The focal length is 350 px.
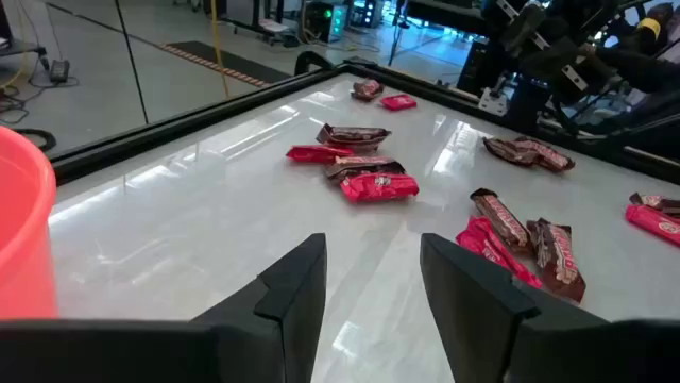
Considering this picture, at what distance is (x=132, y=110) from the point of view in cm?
227.2

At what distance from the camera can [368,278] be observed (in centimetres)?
27.1

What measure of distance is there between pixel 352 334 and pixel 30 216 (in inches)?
7.13

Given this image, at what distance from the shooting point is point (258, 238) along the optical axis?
28.2cm

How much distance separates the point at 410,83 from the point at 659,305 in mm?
556

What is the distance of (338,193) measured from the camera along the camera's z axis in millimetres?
357

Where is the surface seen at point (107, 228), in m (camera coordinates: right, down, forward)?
(-0.178, 0.025, 0.259)

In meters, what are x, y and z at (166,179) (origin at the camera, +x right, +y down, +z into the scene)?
(-0.165, -0.015, 0.320)

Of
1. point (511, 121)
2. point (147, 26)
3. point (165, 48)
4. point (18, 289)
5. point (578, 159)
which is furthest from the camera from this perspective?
point (147, 26)

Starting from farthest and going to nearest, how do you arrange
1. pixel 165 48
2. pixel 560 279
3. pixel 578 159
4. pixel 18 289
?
1. pixel 165 48
2. pixel 578 159
3. pixel 560 279
4. pixel 18 289

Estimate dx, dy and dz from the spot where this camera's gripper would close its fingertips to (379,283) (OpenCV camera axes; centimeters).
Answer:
(1.9, 4.9, 15.9)

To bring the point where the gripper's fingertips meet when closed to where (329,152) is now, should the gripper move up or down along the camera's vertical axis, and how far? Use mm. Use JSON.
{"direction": "up", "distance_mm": 68}

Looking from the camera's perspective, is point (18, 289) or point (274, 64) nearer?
point (18, 289)

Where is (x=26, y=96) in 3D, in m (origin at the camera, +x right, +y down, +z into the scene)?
(-2.003, -0.627, 2.154)

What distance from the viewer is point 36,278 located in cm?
11.5

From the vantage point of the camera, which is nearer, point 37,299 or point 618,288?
point 37,299

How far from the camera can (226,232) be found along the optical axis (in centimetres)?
28.1

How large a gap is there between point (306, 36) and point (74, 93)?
110.11 inches

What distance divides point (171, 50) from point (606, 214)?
12.641ft

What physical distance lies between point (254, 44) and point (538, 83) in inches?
159.69

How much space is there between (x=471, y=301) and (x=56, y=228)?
295 millimetres

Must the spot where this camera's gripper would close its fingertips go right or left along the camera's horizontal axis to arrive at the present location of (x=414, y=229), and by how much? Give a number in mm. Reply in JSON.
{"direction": "right", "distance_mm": 59}

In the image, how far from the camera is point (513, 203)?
41.6 cm

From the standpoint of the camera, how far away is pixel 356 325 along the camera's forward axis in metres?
0.234

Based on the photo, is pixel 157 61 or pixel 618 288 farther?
pixel 157 61

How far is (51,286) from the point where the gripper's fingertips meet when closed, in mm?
133

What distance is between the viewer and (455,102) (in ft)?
2.241
